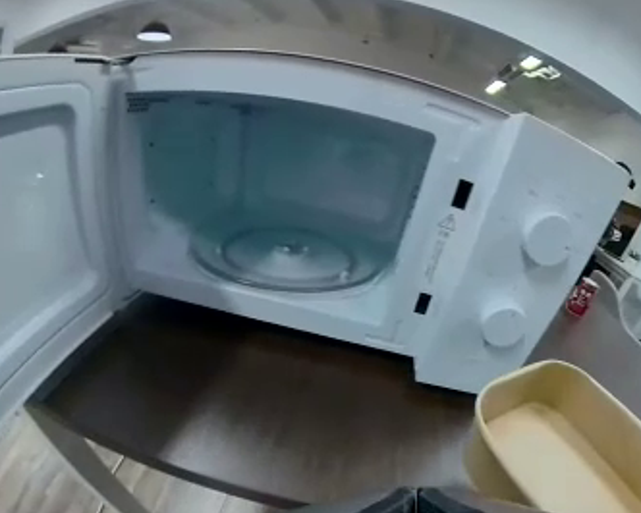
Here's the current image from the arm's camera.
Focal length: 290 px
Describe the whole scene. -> A white microwave with its door open sits on a dark tabletop, with a glass turntable inside and two round knobs on its front. A pale yellow, open-topped bin is at the lower right, and a red can stands further back. Ceiling lights are visible in the background, and part of a light wood-look floor shows at the lower left.
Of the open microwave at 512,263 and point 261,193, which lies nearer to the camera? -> the open microwave at 512,263
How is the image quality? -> The image is somewhat soft, with strong wide-angle distortion that bends straight edges.
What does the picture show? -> It shows an empty white microwave standing open on a dark table, with a pale yellow bin nearby.
